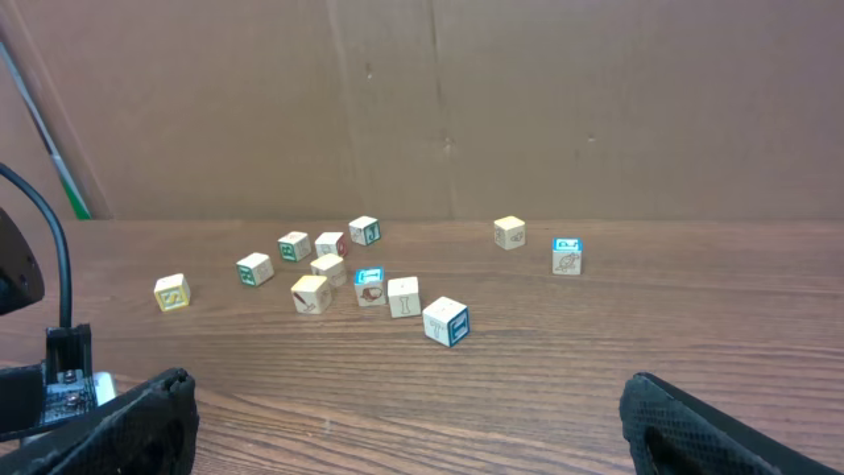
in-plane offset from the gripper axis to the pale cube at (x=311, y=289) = left by 4.6 inches, then down by 6.7 inches
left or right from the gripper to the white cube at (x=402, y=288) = left
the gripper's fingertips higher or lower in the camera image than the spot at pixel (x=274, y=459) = higher
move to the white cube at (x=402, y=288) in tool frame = left by 0.7 inches, then down by 6.3 inches, then forward by 12.0 inches
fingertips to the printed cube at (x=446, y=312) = 11.8 inches
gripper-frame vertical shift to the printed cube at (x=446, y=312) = down by 6.1 inches
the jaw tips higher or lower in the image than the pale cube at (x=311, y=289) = lower
